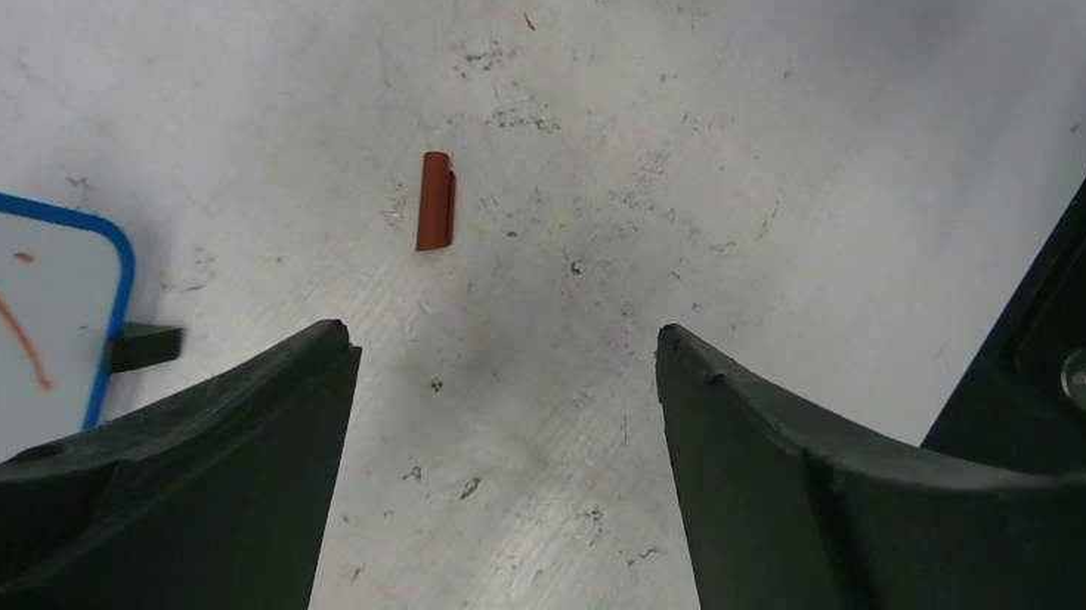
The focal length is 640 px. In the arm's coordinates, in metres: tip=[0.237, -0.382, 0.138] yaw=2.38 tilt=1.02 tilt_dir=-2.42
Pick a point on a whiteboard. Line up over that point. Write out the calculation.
Whiteboard: pixel (18, 266)
Spot straight below the gripper: (473, 341)
Error right in the image ≈ -0.147 m
Error up in the image ≈ 0.022 m
Image right, in the arm's axes = (cos(yaw), sin(yaw)) = (cos(2.38), sin(2.38)) = (-0.724, 0.690)
Image up, in the arm's axes = (-sin(yaw), cos(yaw)) = (-0.690, -0.724)
Move = error right × image right + error up × image up = -0.147 × (-0.724, 0.690) + 0.022 × (-0.690, -0.724) = (0.091, -0.117) m
Goal = tip + move = (0.237, -0.382) + (0.091, -0.117) = (0.328, -0.499) m
Distance to move = √(0.091² + (-0.117)²) = 0.148 m
Lined up before moving (within 0.02 m)? 0.148 ≥ 0.02, so no
